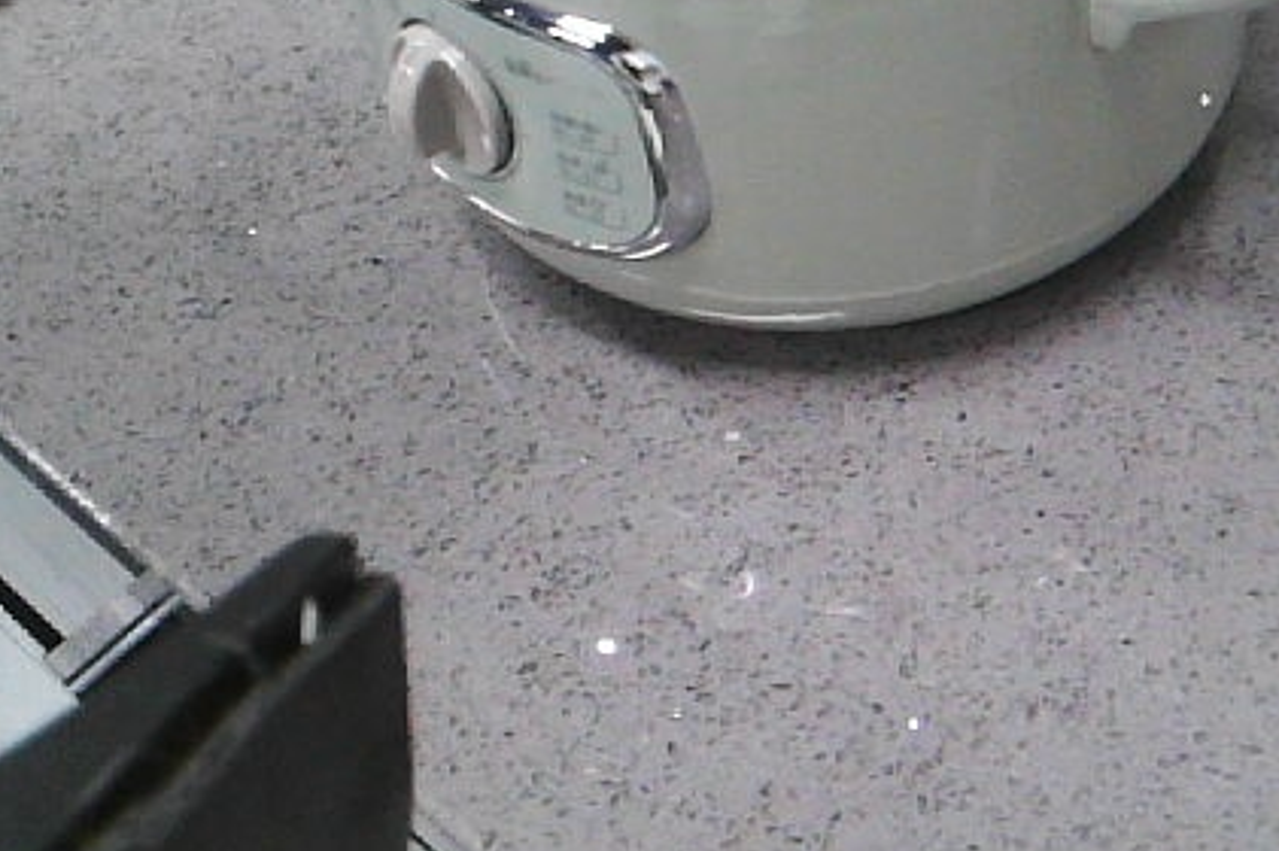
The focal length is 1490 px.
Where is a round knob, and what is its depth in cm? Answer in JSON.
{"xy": [442, 104], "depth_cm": 35.3}
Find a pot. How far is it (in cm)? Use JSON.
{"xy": [849, 120], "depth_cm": 32.9}
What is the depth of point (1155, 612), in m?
0.347
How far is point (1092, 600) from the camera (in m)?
0.350
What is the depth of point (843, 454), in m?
0.382
